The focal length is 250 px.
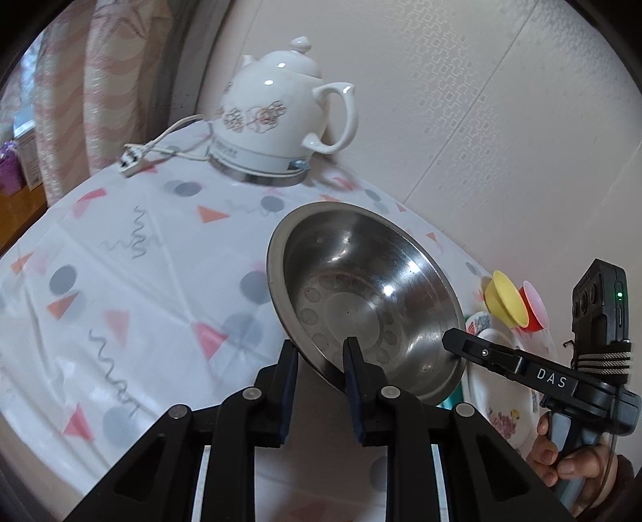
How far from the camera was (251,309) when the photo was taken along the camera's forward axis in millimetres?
186

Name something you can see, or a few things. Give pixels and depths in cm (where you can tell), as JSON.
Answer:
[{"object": "red bowl", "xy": [534, 307]}, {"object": "white cloth", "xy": [120, 261], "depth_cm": 15.7}, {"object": "white electric kettle", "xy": [277, 121], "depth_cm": 22.9}, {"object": "curtain", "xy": [80, 100]}, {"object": "yellow bowl", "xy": [504, 301], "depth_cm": 30.4}, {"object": "steel bowl", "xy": [361, 289], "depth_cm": 21.7}]

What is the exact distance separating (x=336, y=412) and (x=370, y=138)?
1.310 ft

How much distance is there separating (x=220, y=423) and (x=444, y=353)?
0.178 m

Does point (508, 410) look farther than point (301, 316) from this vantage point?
Yes

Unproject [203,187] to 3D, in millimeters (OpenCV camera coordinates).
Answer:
(-133, -106, 246)

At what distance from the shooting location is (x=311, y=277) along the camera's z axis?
199 millimetres

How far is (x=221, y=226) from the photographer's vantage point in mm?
223

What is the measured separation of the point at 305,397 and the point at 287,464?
52 millimetres

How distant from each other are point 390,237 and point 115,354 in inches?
9.57

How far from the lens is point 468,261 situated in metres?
0.412

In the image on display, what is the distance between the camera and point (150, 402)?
11.4cm

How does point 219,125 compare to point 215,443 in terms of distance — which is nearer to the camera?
point 215,443

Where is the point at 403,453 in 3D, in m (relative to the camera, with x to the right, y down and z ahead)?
(0.023, 0.047, 0.051)

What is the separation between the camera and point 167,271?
0.567ft

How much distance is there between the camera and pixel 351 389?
0.087 m

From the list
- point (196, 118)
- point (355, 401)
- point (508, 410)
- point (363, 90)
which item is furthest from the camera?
point (363, 90)

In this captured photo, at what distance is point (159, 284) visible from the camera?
16.4 centimetres
